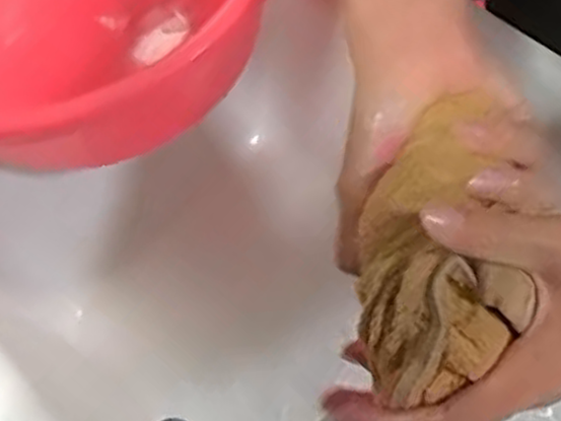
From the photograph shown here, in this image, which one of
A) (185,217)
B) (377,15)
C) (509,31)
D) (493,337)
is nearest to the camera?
(493,337)

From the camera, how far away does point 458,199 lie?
0.331 m

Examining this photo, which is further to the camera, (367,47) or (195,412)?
(195,412)

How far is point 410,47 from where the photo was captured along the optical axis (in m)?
0.346

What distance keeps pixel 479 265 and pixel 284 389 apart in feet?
1.030

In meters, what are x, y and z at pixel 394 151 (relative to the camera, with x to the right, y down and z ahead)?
(0.053, -0.027, 0.350)

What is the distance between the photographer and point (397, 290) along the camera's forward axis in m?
0.317

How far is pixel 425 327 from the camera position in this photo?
0.312 metres

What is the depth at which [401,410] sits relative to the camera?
0.318m

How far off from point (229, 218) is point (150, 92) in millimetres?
244

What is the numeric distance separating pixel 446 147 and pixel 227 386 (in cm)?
32.3

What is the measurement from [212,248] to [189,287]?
1.43 inches

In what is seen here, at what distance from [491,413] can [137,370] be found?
34.3 cm

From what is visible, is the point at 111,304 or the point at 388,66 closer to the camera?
the point at 388,66

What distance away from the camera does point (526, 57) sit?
1.593 ft

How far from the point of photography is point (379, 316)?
0.325m

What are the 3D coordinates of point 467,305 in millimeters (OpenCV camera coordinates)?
(76, 38, 309)

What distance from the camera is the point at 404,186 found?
32.3cm

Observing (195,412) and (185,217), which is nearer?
(195,412)

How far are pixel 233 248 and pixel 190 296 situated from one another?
0.170 ft

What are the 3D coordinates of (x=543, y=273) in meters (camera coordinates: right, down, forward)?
(0.103, 0.025, 0.296)

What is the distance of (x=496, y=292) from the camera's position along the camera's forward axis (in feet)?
0.990

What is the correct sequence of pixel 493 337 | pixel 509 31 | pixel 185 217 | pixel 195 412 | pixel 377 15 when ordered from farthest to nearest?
pixel 185 217, pixel 195 412, pixel 509 31, pixel 377 15, pixel 493 337
